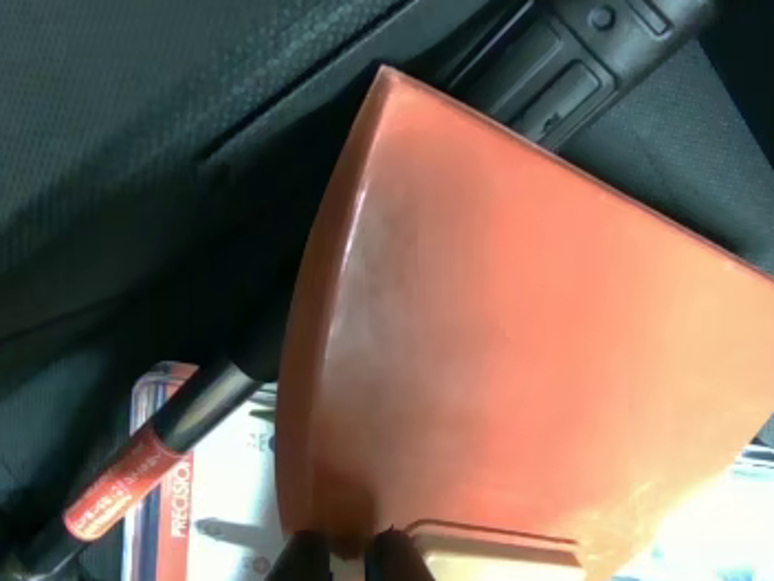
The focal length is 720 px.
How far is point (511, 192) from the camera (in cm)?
8.1
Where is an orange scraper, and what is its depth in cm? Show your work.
Position in the image: (546, 357)
Opposite edges: (427, 520), (610, 189)
Size in the image = √((610 - 427)² + (520 - 189)²) = 378 px
Actual size ≈ 4.8 cm
Depth = focal length · actual size / size in the image = 720 · 4.8 / 378 = 9.1 cm
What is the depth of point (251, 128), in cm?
7.5
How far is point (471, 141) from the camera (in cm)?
7.6
